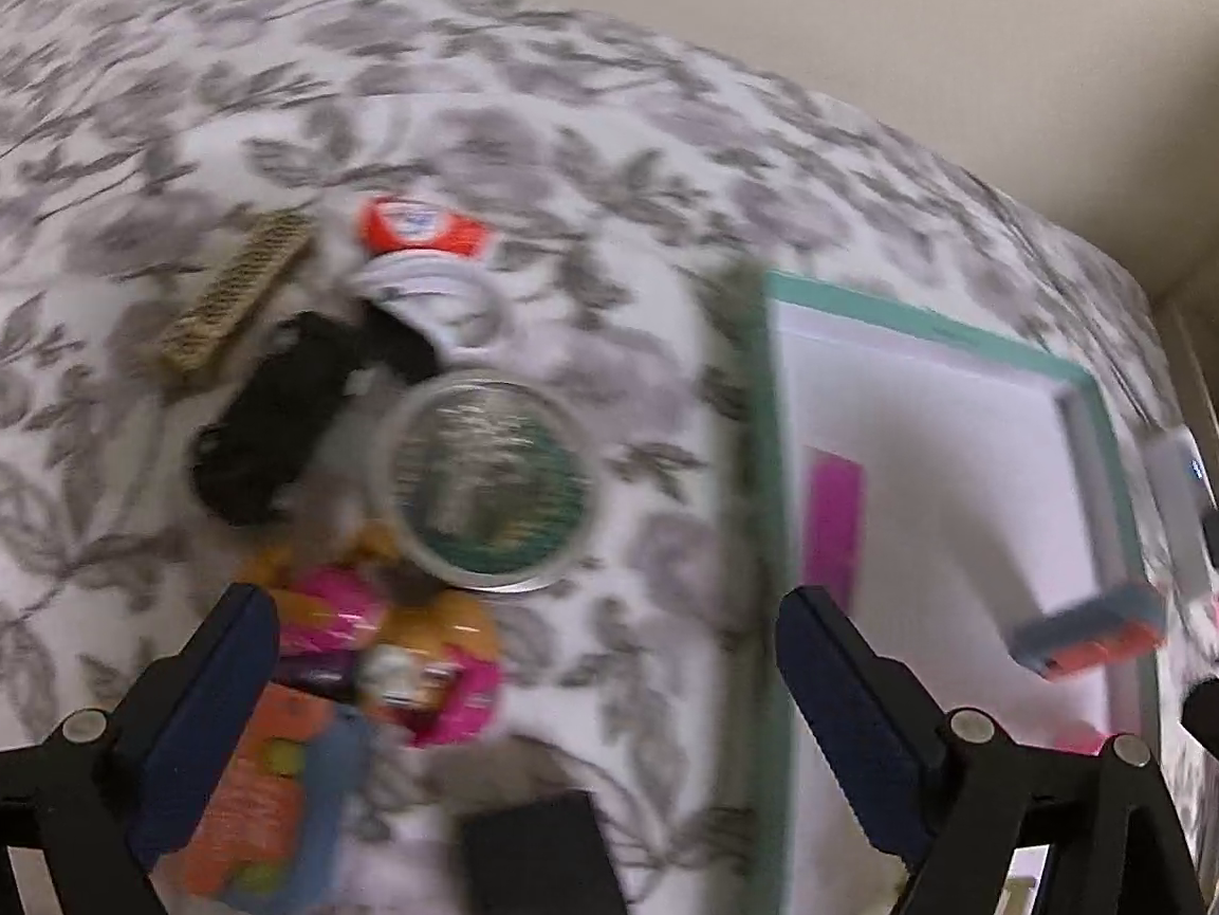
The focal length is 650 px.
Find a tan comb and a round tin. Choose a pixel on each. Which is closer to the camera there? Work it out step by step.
Tan comb: pixel (234, 311), depth ~ 21.5 cm
Round tin: pixel (487, 495), depth ~ 18.5 cm
Comparison: 18.5 < 21.5
Closer to the camera: round tin
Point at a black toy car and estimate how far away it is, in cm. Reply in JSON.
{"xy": [276, 444], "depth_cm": 18.6}
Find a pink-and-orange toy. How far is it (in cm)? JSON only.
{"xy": [409, 643], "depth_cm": 15.4}
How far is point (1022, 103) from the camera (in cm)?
33.6
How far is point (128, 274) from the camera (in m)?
0.23
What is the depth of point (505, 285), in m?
0.25
